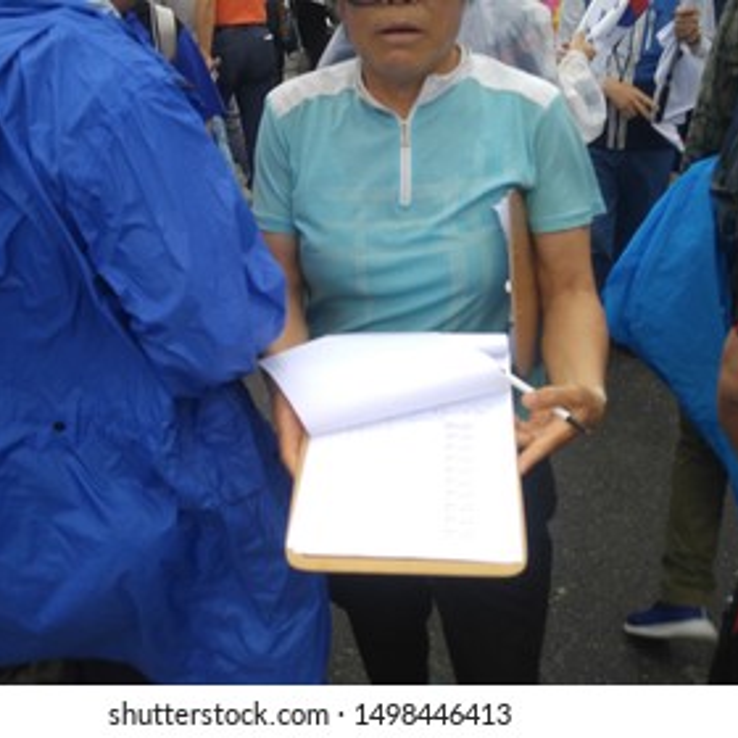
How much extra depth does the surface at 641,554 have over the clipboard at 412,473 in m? Roughly 1.28 metres.
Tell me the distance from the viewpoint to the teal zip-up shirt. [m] Roughly 1.86 metres.
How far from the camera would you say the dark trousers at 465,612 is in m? Roughly 1.96 metres.
